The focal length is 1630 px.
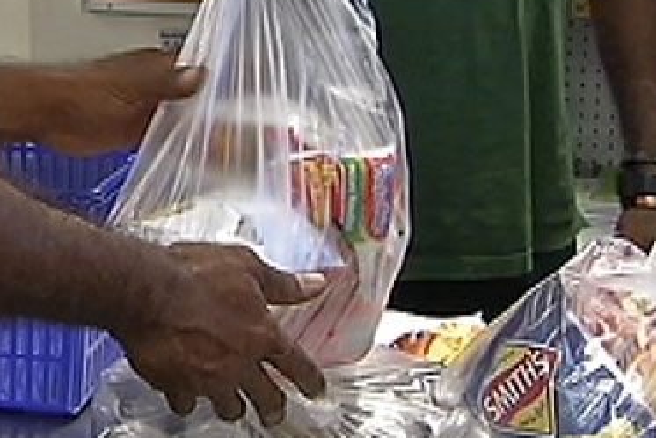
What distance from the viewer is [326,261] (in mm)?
1278

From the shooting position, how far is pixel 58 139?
4.86 ft

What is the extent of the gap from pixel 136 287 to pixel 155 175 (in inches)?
12.7

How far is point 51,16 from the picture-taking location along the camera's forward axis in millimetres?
3347

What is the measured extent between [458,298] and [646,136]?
0.35 metres

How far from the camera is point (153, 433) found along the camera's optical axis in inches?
50.0

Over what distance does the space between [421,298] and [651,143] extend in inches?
14.9

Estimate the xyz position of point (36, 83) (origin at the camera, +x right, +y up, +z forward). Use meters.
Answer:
(-0.26, 0.12, 1.46)

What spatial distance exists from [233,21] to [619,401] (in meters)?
0.44

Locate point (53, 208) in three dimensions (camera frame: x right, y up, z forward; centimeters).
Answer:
(-17, 1, 100)

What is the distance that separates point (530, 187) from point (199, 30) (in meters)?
0.82

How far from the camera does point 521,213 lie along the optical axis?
2.06m

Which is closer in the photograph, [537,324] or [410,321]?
[537,324]

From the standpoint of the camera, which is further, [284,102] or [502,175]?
[502,175]

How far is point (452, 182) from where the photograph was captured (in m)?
2.03

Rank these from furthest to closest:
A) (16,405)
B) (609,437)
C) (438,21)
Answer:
(438,21) → (16,405) → (609,437)

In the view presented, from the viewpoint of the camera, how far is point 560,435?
1.22 m

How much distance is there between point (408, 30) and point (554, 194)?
0.31 metres

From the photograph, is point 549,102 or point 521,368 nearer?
point 521,368

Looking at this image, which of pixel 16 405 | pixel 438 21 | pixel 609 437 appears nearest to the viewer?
pixel 609 437

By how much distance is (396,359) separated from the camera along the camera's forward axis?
1421mm

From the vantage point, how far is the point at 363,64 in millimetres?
1406

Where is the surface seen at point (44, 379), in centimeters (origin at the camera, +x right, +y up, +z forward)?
(-25, -14, 142)
